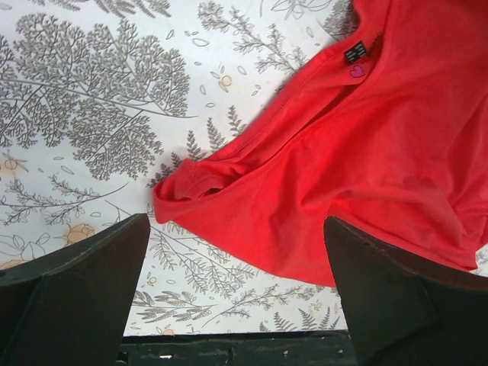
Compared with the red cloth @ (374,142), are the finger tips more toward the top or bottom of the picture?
bottom
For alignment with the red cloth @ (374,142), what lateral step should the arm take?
11.8 centimetres to the right
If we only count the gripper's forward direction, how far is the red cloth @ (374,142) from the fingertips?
11.1 centimetres
